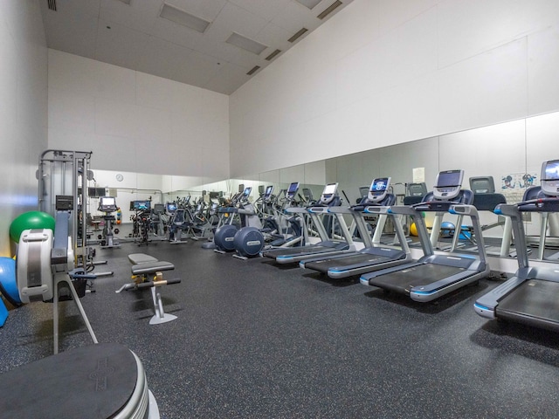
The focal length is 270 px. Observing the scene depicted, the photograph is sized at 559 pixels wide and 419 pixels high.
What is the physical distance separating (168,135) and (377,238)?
765 cm

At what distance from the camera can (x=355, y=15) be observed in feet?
19.1

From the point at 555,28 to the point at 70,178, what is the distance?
9.90m

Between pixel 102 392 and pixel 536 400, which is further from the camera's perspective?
pixel 536 400

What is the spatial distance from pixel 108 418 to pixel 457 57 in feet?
18.6

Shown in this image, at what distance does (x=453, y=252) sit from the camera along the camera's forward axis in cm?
421

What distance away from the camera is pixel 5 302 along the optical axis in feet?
9.18

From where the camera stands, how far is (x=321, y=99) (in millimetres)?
6641

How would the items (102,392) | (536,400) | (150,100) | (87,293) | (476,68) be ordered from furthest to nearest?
(150,100), (476,68), (87,293), (536,400), (102,392)

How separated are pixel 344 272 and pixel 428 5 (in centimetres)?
474

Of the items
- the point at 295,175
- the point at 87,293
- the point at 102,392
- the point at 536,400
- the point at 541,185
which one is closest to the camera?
the point at 102,392

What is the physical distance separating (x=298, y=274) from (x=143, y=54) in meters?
7.87

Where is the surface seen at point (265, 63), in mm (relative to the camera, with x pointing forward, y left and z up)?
(8430, 446, 4523)

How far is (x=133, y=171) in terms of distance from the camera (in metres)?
8.58

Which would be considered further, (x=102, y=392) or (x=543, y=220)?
(x=543, y=220)

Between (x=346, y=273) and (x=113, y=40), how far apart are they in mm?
8350

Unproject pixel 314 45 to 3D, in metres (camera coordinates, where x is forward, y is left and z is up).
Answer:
(6.86, -0.87, 4.12)

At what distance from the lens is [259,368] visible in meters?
1.63

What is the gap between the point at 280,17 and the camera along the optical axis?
20.8 ft

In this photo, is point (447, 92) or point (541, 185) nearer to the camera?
point (541, 185)

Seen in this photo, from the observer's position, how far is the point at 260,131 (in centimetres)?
888

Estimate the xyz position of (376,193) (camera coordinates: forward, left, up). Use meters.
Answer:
(4.22, -1.51, 0.25)

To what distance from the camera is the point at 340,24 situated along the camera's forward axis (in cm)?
616
